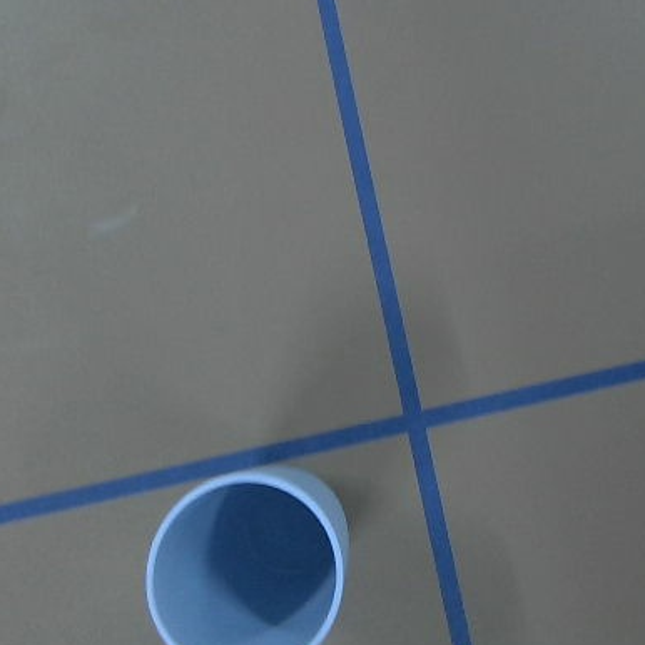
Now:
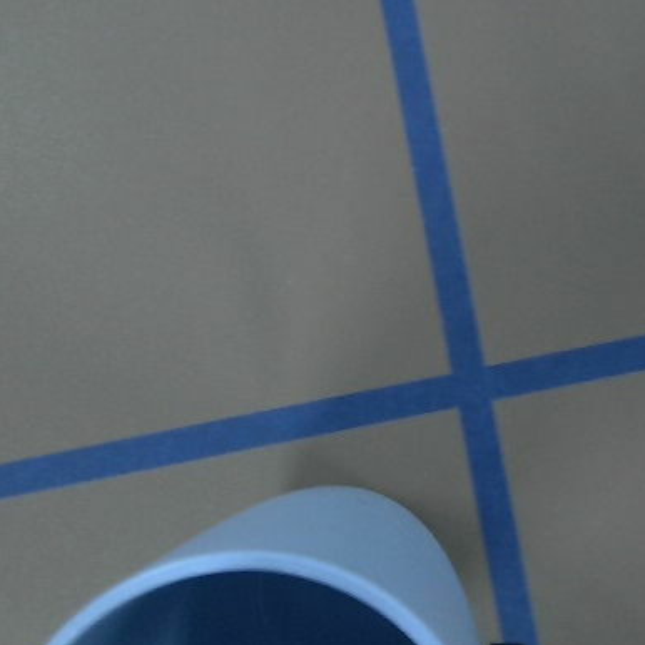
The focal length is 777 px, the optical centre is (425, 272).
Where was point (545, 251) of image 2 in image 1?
[455, 345]
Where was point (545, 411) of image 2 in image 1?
[456, 435]
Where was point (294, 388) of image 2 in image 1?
[316, 423]
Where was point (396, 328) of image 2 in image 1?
[373, 389]
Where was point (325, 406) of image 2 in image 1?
[333, 434]
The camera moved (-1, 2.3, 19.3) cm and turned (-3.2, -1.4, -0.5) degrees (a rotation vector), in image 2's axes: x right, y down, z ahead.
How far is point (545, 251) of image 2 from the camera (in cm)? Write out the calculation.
Same point in image 1: (455, 345)
Lens distortion: small
Without the rotation = (455, 345) rotated by (3.2, 1.4, 0.5) degrees = (473, 302)
Shift in x = 473 − 545 = -72 px
Pixels from centre = 473 − 425 = 48 px
Depth = (focal length × move right − pixels from centre × move ahead) ÷ shift = (777 × (-1) − 48 × 19.3) ÷ (-72) = (-777 − 926.4) ÷ (-72) = -1703.4 ÷ (-72) = 23.7 cm
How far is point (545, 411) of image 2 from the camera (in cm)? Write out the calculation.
Same point in image 1: (456, 435)
Lens distortion: small
Without the rotation = (456, 435) rotated by (3.2, 1.4, 0.5) degrees = (473, 391)
Shift in x = 473 − 545 = -72 px
Pixels from centre = 473 − 425 = 48 px
Depth = (focal length × move right − pixels from centre × move ahead) ÷ shift = (777 × (-1) − 48 × 19.3) ÷ (-72) = (-777 − 926.4) ÷ (-72) = -1703.4 ÷ (-72) = 23.7 cm
